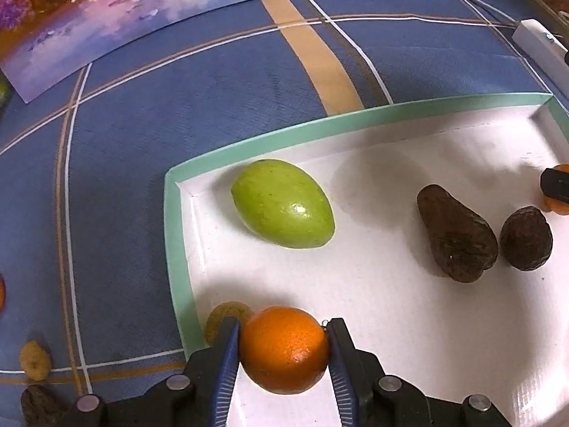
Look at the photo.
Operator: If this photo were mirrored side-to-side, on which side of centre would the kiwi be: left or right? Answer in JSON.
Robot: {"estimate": "right"}
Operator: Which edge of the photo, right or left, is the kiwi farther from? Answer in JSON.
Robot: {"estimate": "right"}
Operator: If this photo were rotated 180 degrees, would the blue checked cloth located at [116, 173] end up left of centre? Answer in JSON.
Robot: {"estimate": "no"}
